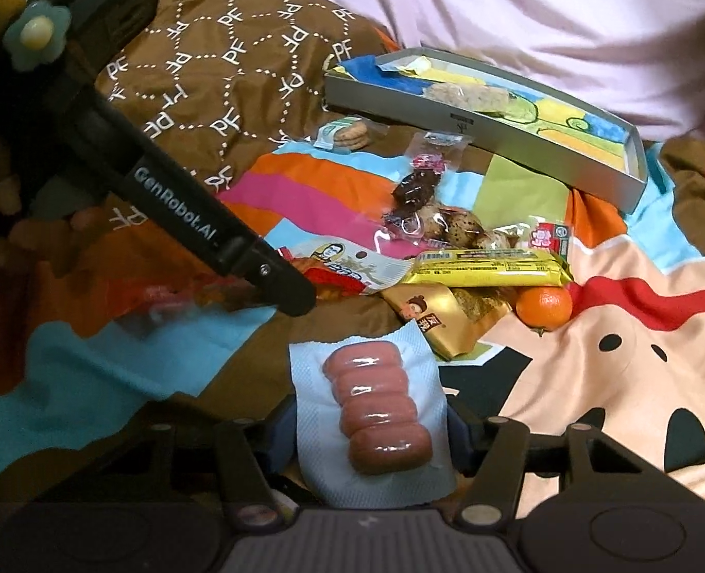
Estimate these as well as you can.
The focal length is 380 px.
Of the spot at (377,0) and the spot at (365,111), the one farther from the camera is the spot at (377,0).
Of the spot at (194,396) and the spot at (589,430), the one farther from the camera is the spot at (194,396).
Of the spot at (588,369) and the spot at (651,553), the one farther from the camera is the spot at (588,369).
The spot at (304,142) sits 372 mm from the camera.
